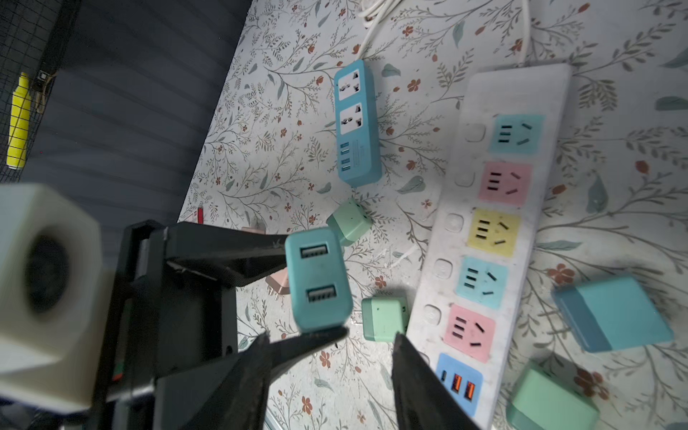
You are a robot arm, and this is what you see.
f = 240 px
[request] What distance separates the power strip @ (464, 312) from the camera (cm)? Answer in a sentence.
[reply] From where the picture was taken, the power strip @ (464, 312) is about 21.2 cm away.
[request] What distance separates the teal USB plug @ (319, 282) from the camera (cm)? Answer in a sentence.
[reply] From where the picture was taken, the teal USB plug @ (319, 282) is about 10.4 cm away.
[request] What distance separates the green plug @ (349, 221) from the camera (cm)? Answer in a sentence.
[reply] From where the picture was taken, the green plug @ (349, 221) is about 30.1 cm away.
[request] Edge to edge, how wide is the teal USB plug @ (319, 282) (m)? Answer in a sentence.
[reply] The width of the teal USB plug @ (319, 282) is 0.025 m.
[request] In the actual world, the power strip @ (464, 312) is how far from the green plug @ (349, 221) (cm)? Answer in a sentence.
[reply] In the real scene, the power strip @ (464, 312) and the green plug @ (349, 221) are separated by 14.8 cm, point to point.
